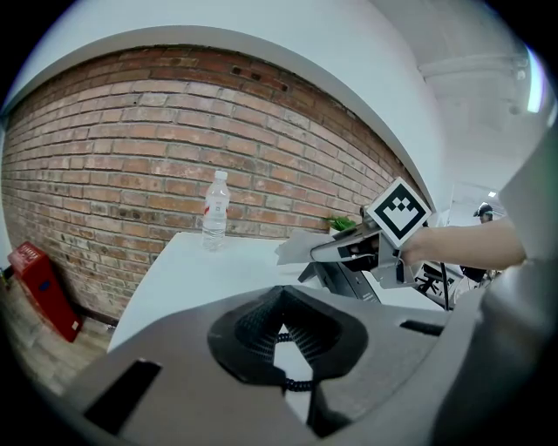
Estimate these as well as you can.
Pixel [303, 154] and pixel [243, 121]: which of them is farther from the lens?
pixel [303, 154]
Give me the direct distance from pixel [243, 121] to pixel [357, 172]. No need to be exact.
62 cm
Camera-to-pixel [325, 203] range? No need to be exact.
62 cm
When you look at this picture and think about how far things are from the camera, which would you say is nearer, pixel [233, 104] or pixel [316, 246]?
pixel [316, 246]
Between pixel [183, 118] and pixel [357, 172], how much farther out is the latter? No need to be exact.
33 cm
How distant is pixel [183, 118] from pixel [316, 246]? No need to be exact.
56 cm
